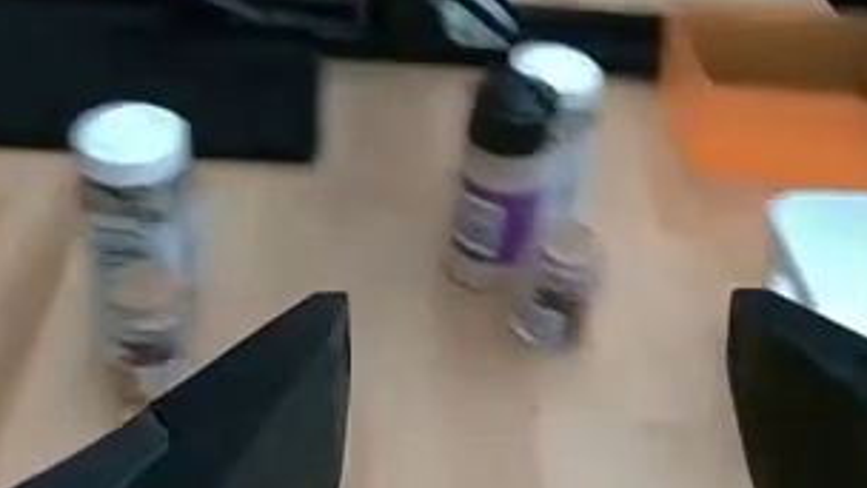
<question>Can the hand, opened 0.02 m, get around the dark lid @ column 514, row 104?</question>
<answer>No</answer>
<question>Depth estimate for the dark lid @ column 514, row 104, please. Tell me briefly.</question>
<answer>In camera coordinates, the dark lid @ column 514, row 104 has a depth of 0.440 m.</answer>
